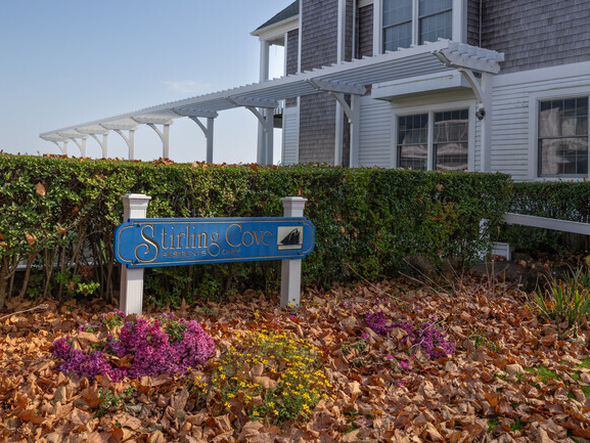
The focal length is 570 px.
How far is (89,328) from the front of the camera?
4.30 metres

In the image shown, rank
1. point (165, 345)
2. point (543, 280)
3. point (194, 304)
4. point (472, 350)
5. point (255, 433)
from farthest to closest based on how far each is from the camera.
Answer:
point (543, 280)
point (194, 304)
point (472, 350)
point (165, 345)
point (255, 433)

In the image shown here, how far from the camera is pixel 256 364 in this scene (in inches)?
149

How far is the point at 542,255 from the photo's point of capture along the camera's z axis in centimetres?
1009

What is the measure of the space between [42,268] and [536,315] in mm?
5122

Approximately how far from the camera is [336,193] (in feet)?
23.0

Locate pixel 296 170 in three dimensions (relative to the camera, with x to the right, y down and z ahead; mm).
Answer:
(12, -603, 6758)

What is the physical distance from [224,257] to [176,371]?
6.64 feet

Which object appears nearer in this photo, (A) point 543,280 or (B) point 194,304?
(B) point 194,304

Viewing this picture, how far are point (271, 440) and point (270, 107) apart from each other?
49.9ft

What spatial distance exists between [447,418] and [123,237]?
309 cm

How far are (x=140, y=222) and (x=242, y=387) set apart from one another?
2.20 metres

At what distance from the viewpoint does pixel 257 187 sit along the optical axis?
21.2ft

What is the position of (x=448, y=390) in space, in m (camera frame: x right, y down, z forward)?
(1.06, 1.16, 3.95)

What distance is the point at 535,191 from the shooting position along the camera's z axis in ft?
33.9

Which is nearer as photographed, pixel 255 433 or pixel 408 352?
pixel 255 433

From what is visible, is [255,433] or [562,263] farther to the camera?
[562,263]

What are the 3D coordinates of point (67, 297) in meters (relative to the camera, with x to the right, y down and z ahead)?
(-2.40, 0.80, 6.07)

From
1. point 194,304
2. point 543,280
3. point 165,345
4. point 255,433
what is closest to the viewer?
point 255,433

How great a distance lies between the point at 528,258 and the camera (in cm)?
983

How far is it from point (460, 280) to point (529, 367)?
255cm

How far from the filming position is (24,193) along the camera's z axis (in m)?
5.50

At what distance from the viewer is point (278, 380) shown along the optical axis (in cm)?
365
